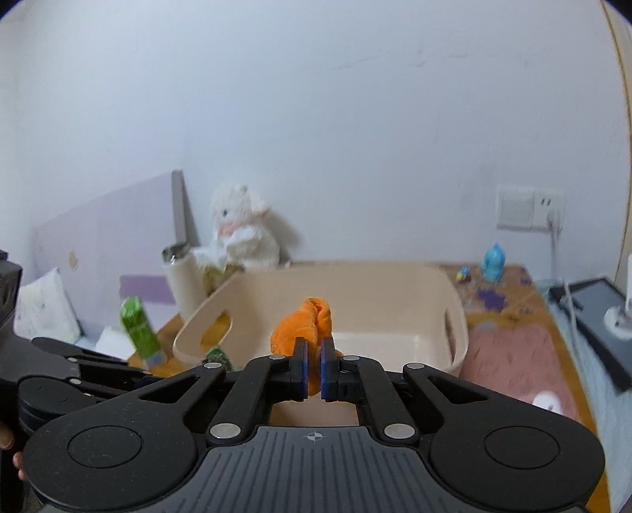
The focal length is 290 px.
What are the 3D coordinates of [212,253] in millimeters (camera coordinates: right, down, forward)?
(-210, -51, 588)

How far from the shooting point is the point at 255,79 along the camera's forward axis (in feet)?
1.84

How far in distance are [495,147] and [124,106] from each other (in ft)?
3.43

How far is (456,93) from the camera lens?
0.46 meters

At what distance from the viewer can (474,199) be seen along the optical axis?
0.55m

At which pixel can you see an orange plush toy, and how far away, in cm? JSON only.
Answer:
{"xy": [304, 328], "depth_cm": 13.7}

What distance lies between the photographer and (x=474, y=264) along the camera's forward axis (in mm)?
600

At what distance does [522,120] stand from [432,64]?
0.710ft

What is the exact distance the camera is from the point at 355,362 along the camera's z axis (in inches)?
3.92

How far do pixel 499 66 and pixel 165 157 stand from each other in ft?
2.88

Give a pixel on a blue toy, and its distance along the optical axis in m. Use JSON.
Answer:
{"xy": [494, 263], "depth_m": 0.507}

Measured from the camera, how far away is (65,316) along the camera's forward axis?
1148mm

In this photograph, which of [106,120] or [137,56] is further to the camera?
[106,120]

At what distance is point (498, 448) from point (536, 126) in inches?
26.06

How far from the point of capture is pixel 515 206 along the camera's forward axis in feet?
1.69

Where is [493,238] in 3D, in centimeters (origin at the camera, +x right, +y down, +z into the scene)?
(39.8, -8.7, 56.8)

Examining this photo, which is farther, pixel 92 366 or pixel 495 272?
pixel 495 272

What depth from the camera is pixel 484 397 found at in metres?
0.07
